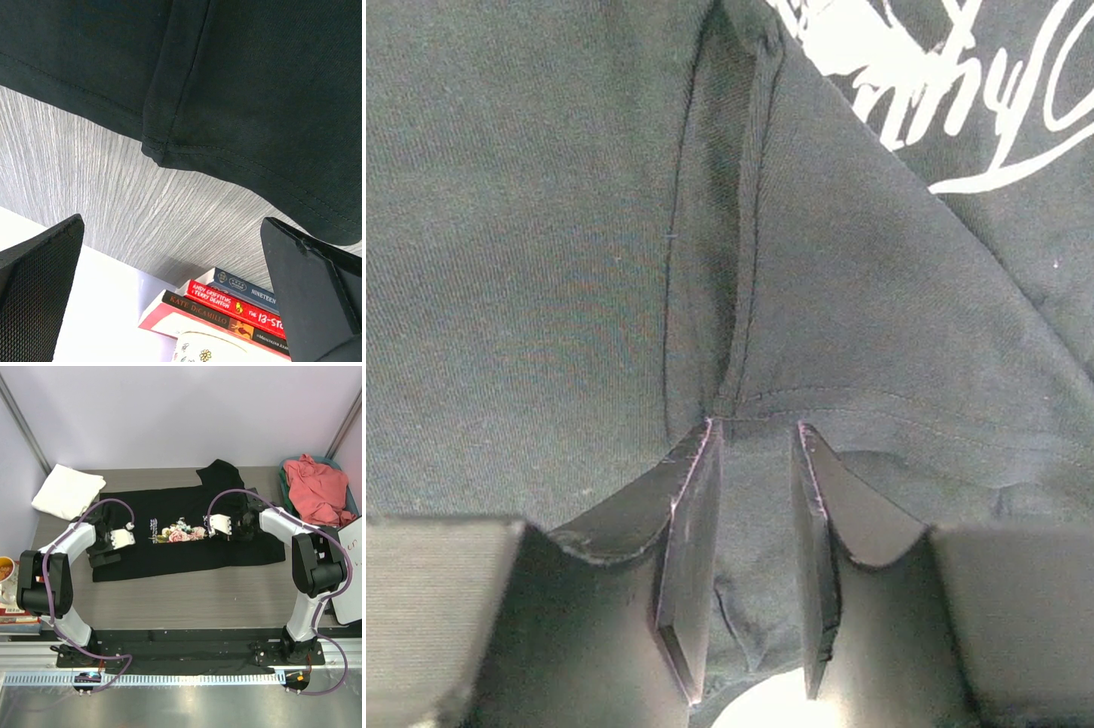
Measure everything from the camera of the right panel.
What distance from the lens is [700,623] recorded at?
11.0 centimetres

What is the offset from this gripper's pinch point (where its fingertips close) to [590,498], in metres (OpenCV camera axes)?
(-0.045, 0.020, 0.022)

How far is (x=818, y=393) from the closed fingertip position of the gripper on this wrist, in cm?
3.3

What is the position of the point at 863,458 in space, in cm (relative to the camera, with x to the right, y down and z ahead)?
(4.4, 3.2, 19.6)

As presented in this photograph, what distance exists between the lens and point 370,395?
0.14 metres

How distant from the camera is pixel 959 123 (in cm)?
14.7

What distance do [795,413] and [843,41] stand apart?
9.7cm

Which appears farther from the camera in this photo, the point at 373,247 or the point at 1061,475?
the point at 1061,475

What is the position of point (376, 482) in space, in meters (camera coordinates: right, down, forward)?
(-0.087, 0.029, 0.151)

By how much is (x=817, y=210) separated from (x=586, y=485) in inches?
3.82

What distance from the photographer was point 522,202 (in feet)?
0.42

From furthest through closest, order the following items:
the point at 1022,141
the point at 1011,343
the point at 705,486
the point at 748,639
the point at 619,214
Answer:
1. the point at 748,639
2. the point at 1011,343
3. the point at 1022,141
4. the point at 619,214
5. the point at 705,486

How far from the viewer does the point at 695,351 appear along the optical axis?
0.15 meters

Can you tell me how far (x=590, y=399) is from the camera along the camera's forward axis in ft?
0.51

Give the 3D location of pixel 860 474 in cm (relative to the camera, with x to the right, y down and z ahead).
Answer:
(4.4, 3.7, 19.8)

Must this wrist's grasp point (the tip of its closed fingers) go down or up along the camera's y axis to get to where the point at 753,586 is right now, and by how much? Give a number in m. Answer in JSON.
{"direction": "down", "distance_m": 0.060}

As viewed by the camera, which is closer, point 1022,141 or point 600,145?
point 600,145

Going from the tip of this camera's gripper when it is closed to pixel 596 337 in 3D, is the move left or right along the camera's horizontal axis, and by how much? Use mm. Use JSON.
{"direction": "left", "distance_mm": 38}

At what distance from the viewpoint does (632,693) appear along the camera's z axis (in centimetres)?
6.7

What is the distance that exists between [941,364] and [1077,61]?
0.09m

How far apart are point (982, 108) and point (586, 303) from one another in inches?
4.35

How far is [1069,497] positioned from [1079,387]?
0.164 ft

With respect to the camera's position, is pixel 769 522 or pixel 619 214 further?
pixel 769 522

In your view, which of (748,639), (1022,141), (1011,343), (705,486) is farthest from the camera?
(748,639)

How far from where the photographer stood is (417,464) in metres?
0.15

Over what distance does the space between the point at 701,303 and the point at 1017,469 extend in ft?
0.47

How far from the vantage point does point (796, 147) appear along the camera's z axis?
0.444 ft
